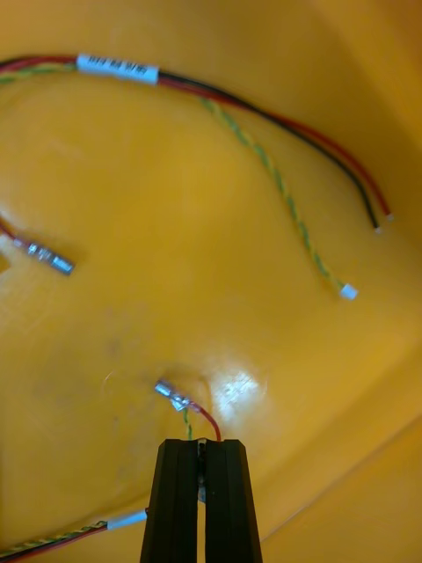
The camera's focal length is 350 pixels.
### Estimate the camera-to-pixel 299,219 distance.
about 13.3 cm

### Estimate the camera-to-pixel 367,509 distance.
about 18.2 cm

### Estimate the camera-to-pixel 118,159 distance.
about 11.7 cm

